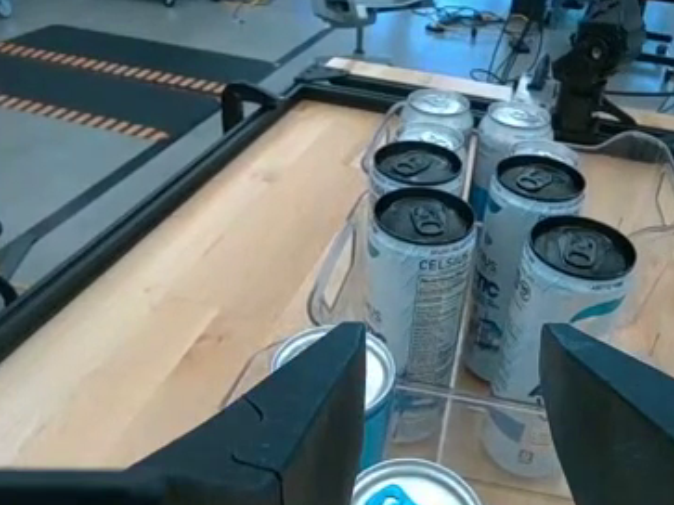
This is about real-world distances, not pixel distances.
Between pixel <322, 387> and pixel <199, 17>, the distance is 4.51 m.
Pixel <322, 387> sits 0.08 m from the camera.
The nearer to the camera, of pixel <270, 175> and pixel <632, 340>, is pixel <632, 340>.
Pixel <104, 155> is at a depth of 2.58 m.
Of pixel <30, 268> and pixel <199, 17>, the one with the larger depth is pixel <199, 17>.
